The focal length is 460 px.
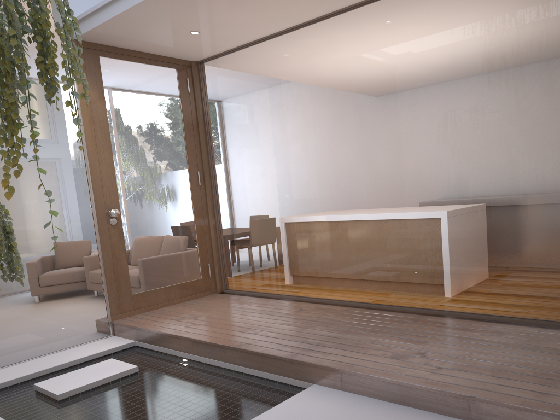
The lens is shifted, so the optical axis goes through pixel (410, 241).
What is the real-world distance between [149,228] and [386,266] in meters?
2.45

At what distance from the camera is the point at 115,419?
2.65 meters

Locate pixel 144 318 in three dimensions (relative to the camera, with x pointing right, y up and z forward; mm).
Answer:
(-2397, -705, 4186)

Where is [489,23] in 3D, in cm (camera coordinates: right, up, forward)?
(50, 145, 306)

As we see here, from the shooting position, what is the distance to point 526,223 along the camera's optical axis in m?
3.11

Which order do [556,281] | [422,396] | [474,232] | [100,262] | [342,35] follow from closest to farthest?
[422,396], [556,281], [474,232], [342,35], [100,262]

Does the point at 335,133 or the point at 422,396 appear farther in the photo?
the point at 335,133

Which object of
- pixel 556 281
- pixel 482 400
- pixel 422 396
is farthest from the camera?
pixel 556 281

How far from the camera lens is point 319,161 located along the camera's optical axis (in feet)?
13.3

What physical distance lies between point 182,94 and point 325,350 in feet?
11.0

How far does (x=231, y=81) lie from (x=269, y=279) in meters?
2.01

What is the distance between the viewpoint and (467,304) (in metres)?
3.44

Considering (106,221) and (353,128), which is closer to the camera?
(353,128)

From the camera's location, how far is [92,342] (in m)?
4.04

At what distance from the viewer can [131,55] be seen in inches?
168

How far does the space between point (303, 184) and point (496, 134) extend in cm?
191

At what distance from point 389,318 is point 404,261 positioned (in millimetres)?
467

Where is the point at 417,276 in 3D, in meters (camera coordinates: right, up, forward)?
(0.07, -0.29, 3.65)

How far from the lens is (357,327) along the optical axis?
134 inches

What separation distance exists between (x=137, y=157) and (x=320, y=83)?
1930 millimetres

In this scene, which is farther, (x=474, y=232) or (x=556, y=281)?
(x=474, y=232)

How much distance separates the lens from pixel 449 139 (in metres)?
3.34

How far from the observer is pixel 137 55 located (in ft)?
14.2
